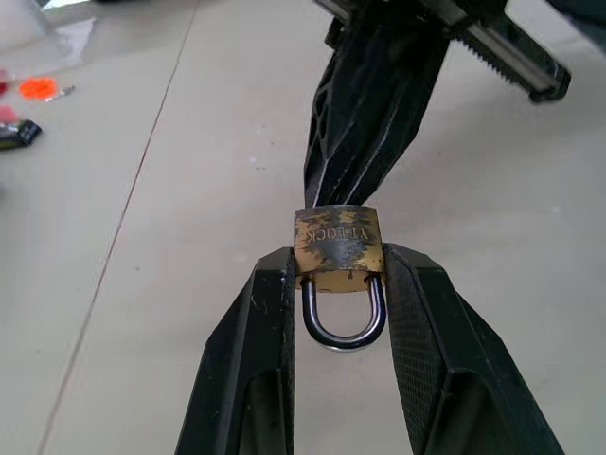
**Question:** Depth estimate for the brass padlock located at column 337, row 248, please. In centimeters, please.
**Answer:** 9.4 cm, roughly.

**Question:** Depth estimate for the spot at pixel column 259, row 311, please. In centimeters, please.
**Answer:** 6.9 cm, roughly.

**Question:** Depth estimate for the spot at pixel column 99, row 323, please. In centimeters, please.
**Answer:** 22.3 cm, roughly.

